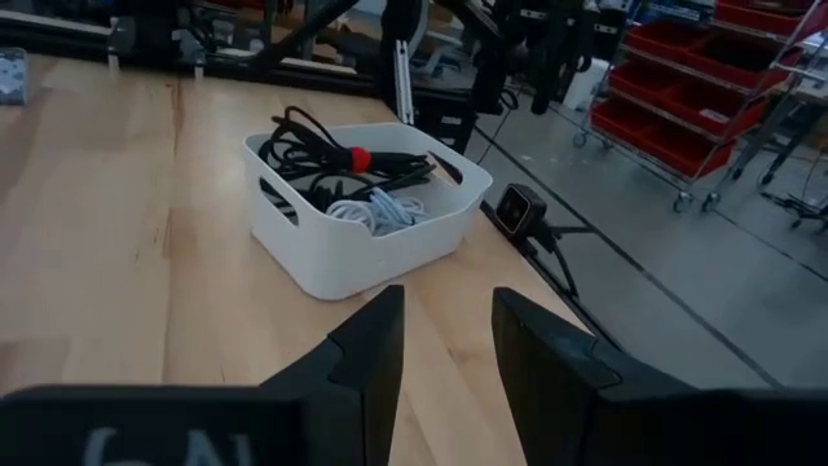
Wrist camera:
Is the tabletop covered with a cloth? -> No, it's bare wood.
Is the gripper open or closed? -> The gripper is open, with a gap between its two fingers.
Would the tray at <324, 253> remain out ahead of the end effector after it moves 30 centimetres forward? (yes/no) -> no
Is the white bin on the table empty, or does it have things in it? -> It has bundled cables in it.
